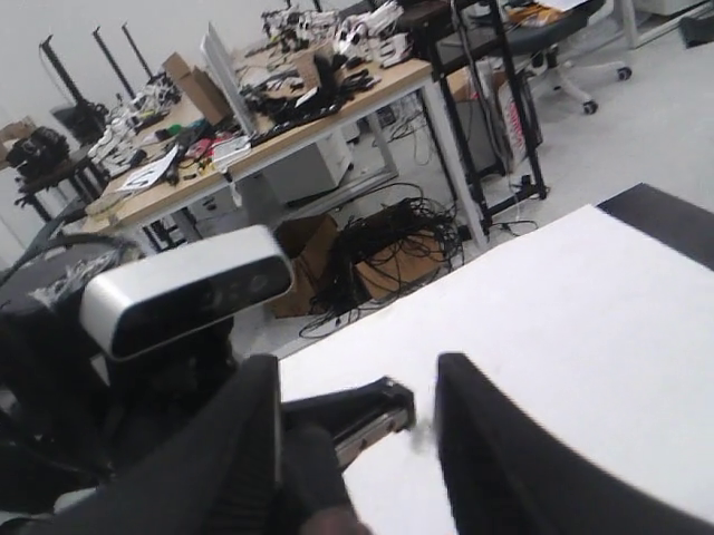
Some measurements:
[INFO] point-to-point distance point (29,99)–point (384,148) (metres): 2.83
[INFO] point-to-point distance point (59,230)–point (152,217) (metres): 0.89
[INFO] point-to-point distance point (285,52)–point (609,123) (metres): 1.94
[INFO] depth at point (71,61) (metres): 4.02
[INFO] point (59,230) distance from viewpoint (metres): 2.31
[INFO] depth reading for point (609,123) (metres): 2.49
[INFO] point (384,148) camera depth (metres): 3.07
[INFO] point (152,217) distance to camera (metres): 1.68
